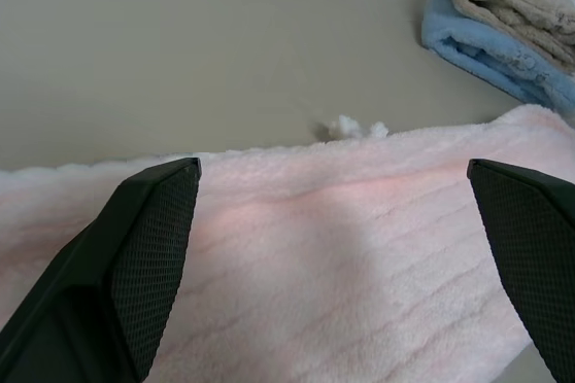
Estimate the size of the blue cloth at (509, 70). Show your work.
True span ≈ 15.7 cm
Edges: (425, 10), (569, 112)
Apparent span = √((569 - 425)² + (112 - 10)²) = 176 px
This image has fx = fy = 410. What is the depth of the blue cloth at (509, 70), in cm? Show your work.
Distance from the camera = focal length × true span / apparent span = 410 × 15.7 / 176 = 36.6 cm
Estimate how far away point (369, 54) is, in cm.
31.1
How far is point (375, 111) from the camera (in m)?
0.25
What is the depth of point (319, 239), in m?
0.15
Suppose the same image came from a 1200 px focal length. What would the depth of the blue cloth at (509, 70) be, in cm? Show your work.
Distance from the camera = focal length × true span / apparent span = 1200 × 15.7 / 176 = 107.0 cm
